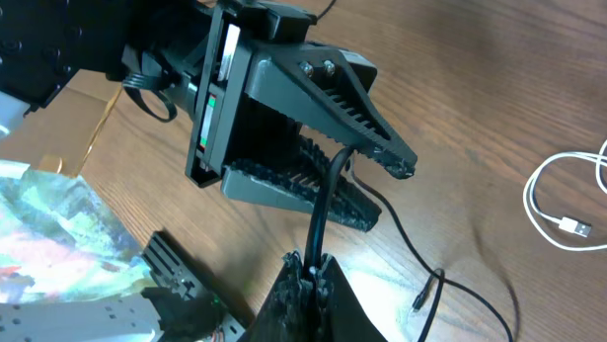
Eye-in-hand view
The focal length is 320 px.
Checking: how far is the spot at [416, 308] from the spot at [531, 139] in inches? around 10.1 in
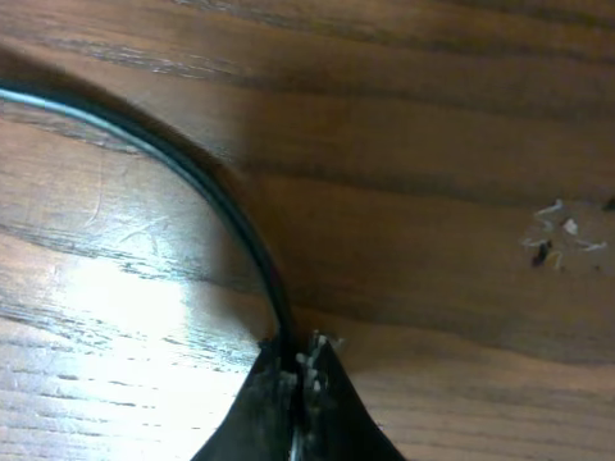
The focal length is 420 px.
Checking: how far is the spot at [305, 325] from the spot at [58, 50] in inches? around 2.9 in
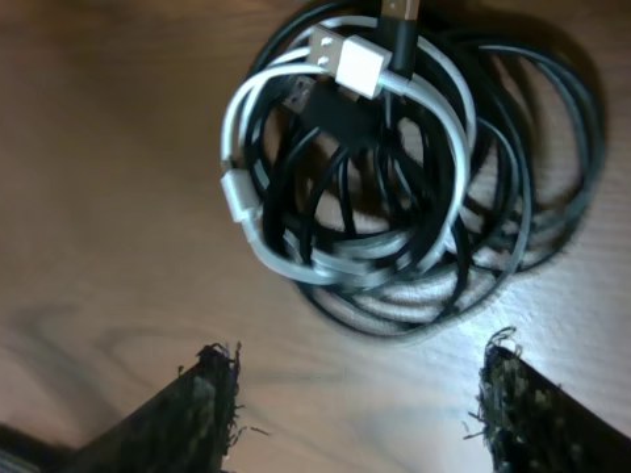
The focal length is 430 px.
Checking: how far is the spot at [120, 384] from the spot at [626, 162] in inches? around 14.3 in
